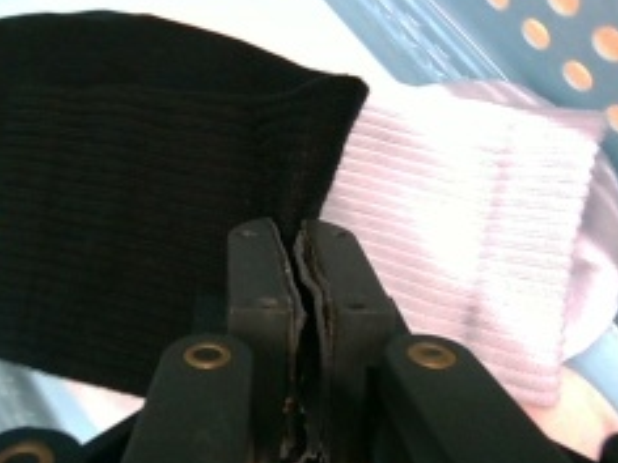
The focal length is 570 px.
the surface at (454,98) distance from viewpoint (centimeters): 15.1
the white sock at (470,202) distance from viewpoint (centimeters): 14.3
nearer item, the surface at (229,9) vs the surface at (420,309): surface at (420,309)
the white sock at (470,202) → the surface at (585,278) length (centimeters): 3.6
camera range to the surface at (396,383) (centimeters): 6.7
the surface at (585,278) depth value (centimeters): 15.0
